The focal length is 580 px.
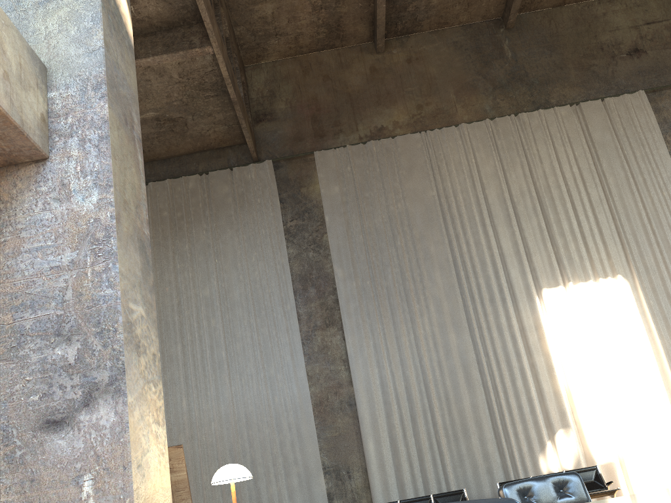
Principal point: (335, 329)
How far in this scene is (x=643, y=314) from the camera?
1170 cm

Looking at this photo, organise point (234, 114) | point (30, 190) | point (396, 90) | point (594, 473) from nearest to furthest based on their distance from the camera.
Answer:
point (30, 190)
point (594, 473)
point (234, 114)
point (396, 90)

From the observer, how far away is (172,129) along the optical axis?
41.7 feet

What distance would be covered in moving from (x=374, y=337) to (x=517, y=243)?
3.69 meters

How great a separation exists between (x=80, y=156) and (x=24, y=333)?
1.18 metres

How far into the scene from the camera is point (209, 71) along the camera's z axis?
11.3 metres

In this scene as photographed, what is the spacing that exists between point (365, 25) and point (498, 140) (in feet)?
13.9

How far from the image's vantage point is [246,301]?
40.3 ft

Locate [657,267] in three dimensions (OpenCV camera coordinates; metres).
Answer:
(6.68, -1.28, 11.95)

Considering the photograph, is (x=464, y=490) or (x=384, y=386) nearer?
(x=464, y=490)

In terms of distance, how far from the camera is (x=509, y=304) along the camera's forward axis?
11.9 m

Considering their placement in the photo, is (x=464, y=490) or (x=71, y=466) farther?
(x=464, y=490)

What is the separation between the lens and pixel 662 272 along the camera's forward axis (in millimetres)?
11883

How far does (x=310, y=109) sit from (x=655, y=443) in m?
10.4

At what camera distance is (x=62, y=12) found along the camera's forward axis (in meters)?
3.98

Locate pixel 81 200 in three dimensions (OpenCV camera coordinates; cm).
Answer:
(-156, -79, 355)

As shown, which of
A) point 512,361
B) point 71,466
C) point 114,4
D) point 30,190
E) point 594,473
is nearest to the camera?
point 71,466

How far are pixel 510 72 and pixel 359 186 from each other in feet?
15.5

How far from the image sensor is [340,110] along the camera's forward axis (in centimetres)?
1371

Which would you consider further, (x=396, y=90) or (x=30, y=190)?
(x=396, y=90)

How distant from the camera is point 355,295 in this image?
39.9 feet

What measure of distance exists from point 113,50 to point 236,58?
9.80m

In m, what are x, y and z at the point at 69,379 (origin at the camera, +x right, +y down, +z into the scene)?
(-1.49, 0.28, 3.23)
